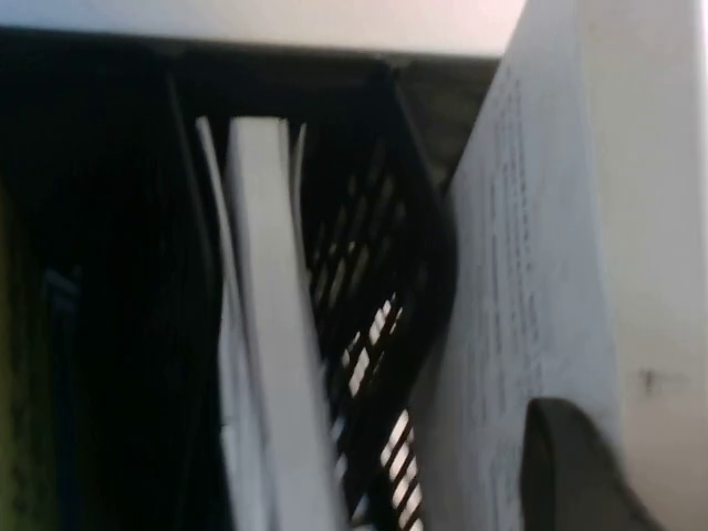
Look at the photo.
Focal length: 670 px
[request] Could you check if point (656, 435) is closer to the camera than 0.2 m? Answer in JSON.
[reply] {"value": true}
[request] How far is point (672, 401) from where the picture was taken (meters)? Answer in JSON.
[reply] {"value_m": 0.101}
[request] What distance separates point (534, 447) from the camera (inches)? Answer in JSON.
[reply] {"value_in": 3.6}
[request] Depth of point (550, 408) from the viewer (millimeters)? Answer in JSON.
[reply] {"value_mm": 104}
